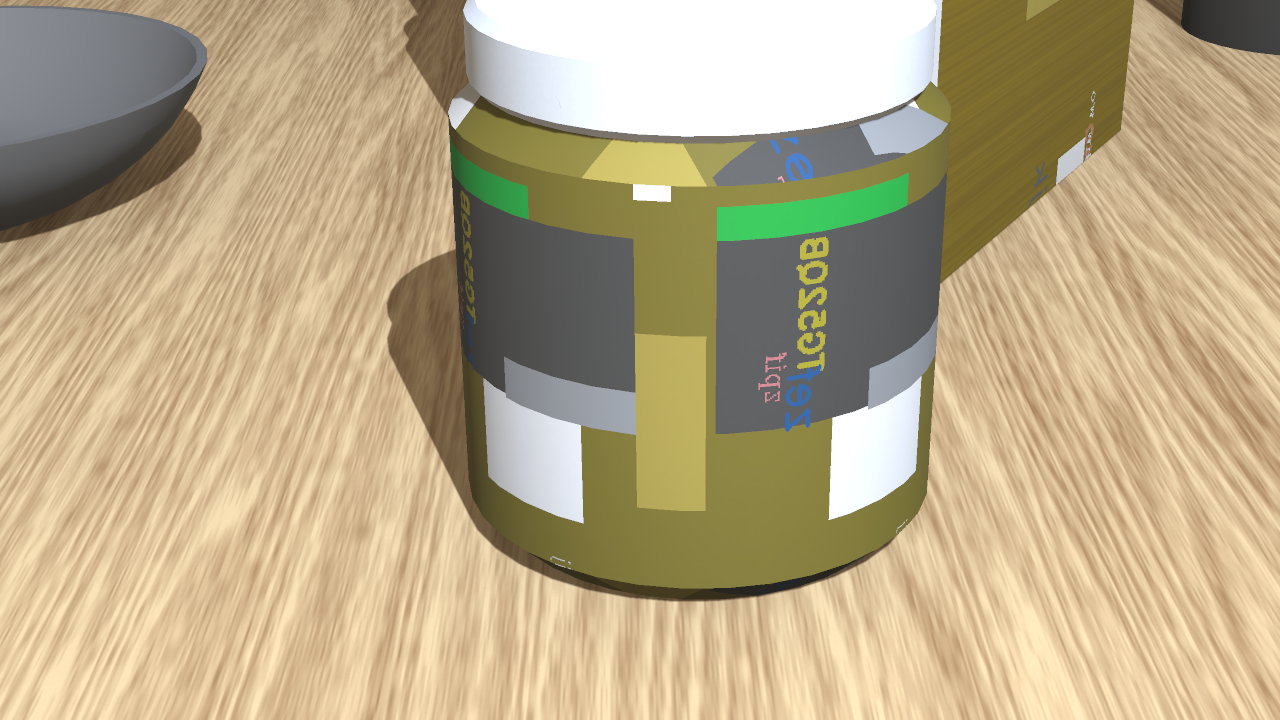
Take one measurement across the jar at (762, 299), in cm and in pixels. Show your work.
True size: about 8.4 cm
Edge pixels: (459, 299), (938, 299)
Size in pixels = 938 - 459 = 479 px
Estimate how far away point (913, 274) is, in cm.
30.9
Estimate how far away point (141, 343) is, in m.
0.425
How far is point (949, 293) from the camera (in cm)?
44.8
